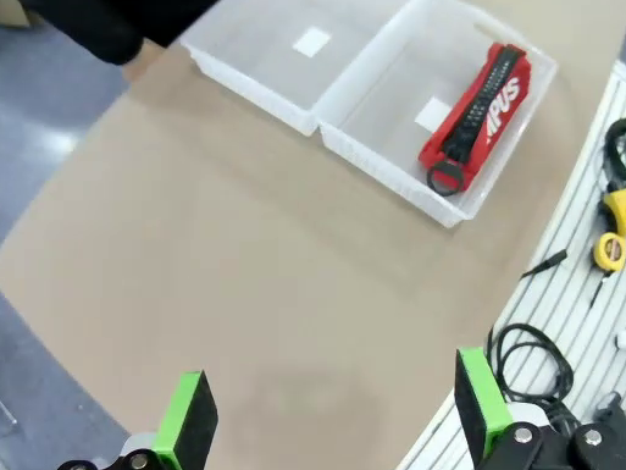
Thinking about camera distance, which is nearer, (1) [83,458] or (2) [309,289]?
(2) [309,289]

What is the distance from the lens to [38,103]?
1695mm

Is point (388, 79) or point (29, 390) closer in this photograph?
point (388, 79)

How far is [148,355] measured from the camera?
1.612 ft

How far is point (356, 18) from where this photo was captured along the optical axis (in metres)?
0.624

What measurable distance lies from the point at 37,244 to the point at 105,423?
104.7cm

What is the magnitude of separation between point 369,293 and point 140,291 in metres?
0.277

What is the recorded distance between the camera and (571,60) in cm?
60.8

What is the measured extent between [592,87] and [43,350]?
1774 millimetres

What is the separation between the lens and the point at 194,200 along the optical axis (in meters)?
0.546

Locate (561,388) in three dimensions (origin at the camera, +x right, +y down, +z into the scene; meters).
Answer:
(0.388, 0.235, 0.583)

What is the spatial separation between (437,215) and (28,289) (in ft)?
1.787

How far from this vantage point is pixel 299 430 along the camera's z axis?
1.530 ft

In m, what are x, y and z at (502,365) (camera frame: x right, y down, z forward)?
(0.279, 0.190, 0.591)

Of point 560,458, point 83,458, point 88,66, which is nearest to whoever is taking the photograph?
point 560,458

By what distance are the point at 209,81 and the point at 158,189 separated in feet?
0.575

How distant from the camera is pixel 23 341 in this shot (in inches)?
54.78

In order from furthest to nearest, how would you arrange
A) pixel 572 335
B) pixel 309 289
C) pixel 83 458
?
pixel 83 458 > pixel 572 335 > pixel 309 289

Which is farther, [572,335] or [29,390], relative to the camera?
[29,390]

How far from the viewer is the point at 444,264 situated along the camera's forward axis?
1.700 ft

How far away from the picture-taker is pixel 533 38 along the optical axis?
24.36 inches

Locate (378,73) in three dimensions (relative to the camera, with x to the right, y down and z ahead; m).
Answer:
(0.092, -0.223, 0.582)

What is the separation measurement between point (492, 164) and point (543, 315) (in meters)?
0.292
